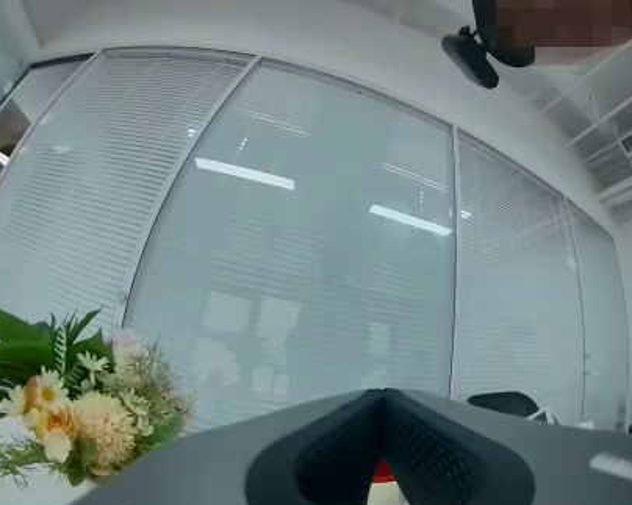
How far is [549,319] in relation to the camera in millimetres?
778

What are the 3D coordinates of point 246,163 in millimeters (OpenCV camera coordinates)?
(-260, -321, 868)

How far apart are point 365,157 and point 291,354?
0.791 metres

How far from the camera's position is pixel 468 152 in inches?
41.61

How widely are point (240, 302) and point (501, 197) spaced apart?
4.257 ft

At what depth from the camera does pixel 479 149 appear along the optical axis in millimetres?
1085

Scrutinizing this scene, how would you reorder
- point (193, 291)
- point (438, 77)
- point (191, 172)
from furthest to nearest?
point (438, 77), point (191, 172), point (193, 291)

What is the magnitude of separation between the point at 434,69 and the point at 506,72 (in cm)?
94.7

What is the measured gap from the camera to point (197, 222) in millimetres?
779

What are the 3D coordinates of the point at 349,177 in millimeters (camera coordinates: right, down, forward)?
(120, -291, 897)

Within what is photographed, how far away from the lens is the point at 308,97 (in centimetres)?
101.8

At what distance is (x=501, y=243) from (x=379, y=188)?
647mm

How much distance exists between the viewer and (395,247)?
82.1 cm

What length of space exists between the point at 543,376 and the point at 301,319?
1.145m

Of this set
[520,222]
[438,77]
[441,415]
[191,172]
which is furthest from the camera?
[438,77]

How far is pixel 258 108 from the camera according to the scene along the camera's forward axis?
963 millimetres

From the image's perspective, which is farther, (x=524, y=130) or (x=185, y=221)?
(x=524, y=130)

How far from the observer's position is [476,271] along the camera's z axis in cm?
81.9

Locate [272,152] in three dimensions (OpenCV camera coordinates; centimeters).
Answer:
(-17.2, -37.5, 89.5)

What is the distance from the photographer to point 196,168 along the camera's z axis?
842mm

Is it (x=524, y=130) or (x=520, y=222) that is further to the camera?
(x=524, y=130)

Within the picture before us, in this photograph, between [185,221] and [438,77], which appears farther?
[438,77]

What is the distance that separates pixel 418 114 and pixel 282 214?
92.1cm
